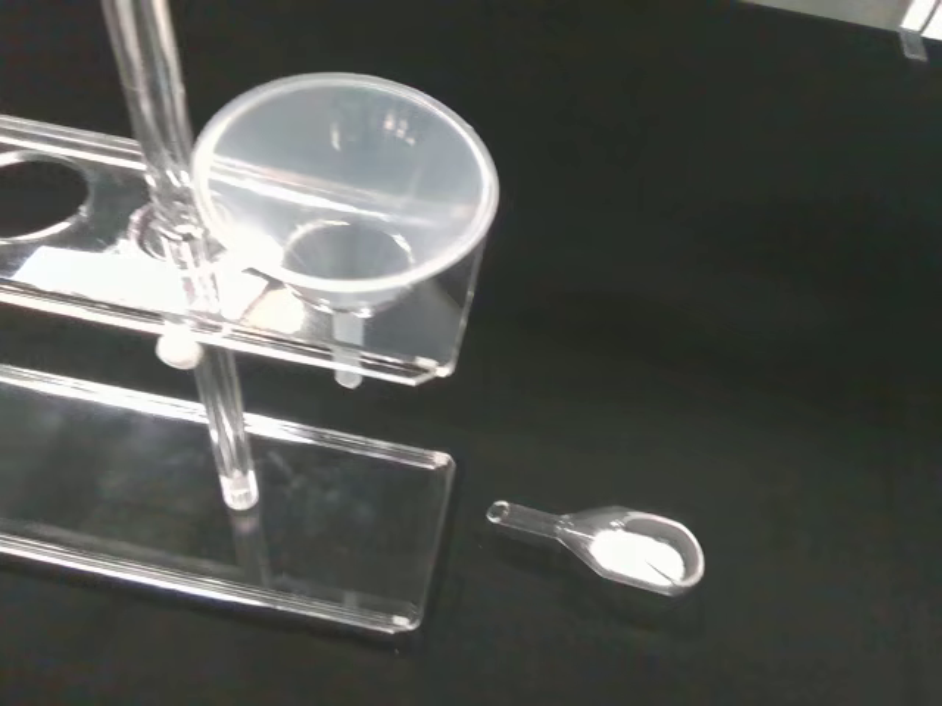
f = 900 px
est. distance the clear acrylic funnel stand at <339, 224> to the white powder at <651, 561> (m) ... 0.24
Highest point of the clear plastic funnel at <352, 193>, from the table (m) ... 0.23
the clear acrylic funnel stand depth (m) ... 0.31
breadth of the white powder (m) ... 0.02
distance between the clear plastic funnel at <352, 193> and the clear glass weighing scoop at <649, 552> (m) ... 0.24
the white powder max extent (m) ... 0.05
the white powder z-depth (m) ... 0.45
